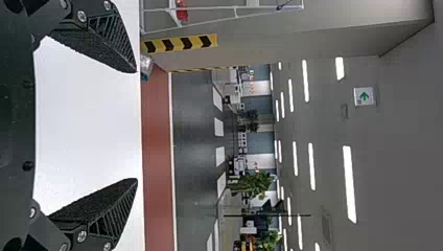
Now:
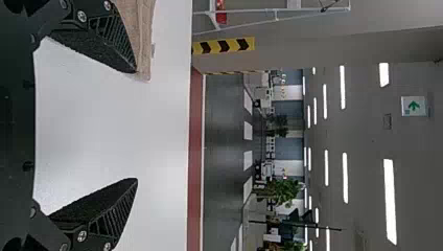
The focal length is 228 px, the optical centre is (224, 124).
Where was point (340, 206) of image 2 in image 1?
[308, 194]
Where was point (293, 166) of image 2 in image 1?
[264, 159]
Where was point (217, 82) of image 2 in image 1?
[184, 79]
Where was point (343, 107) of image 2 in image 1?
[307, 100]
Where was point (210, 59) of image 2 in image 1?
[174, 56]
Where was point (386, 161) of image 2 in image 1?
[344, 148]
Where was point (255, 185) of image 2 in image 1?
[229, 180]
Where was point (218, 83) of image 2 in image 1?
[185, 80]
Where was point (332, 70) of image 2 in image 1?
[296, 65]
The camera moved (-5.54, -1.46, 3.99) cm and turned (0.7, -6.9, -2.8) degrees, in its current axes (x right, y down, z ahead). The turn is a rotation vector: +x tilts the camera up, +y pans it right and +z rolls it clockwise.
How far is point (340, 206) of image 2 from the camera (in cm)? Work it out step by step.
In image 1: (308, 194)
Lens distortion: small
With the camera's turn undone = (308, 194) rotated by (-0.7, 6.9, 2.8) degrees = (337, 206)
Disparity in x = 337 - 340 = -3 px, too small to triangulate
Depth by eye ≈ 637.2 cm
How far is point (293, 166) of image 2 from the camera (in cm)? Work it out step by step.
In image 1: (264, 159)
Lens distortion: small
With the camera's turn undone = (264, 159) rotated by (-0.7, 6.9, 2.8) degrees = (291, 166)
Disparity in x = 291 - 293 = -2 px, too small to triangulate
Depth by eye ≈ 985.9 cm
